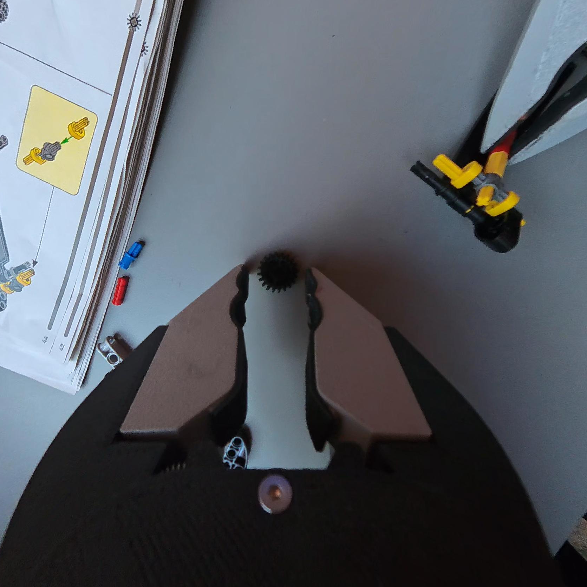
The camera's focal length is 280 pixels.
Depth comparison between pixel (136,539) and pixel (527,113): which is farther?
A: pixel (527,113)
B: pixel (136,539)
A
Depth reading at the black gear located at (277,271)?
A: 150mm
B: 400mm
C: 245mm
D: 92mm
A
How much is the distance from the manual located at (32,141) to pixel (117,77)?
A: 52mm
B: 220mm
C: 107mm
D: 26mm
A
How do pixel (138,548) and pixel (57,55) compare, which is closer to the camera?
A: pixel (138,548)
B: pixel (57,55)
A
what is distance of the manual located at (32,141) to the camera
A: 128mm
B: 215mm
A
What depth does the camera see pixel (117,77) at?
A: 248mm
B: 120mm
B
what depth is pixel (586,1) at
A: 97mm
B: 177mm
A
